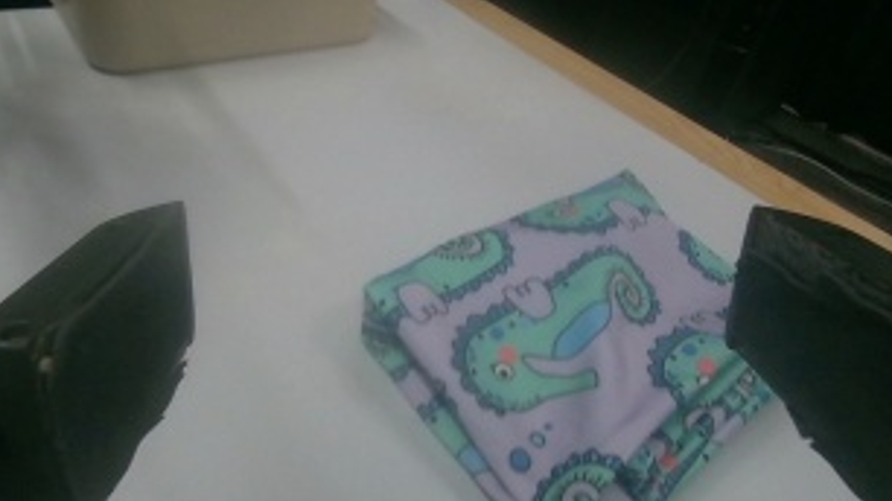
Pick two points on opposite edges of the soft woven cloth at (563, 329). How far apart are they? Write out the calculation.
Physical size ≈ 13.7 cm
Edge pixels: (477, 231), (689, 472)
Size in pixels = √((689 − 477)² + (472 − 231)²) = 321 px
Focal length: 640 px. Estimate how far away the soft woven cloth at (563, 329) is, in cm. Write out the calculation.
Distance from the camera = focal length × physical size / size in pixels = 640 × 13.7 / 321 = 27.3 cm
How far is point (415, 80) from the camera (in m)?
0.536
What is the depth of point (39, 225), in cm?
33.5
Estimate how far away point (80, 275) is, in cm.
7.0
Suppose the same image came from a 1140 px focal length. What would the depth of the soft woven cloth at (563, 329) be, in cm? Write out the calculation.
Distance from the camera = focal length × physical size / size in pixels = 1140 × 13.7 / 321 = 48.7 cm
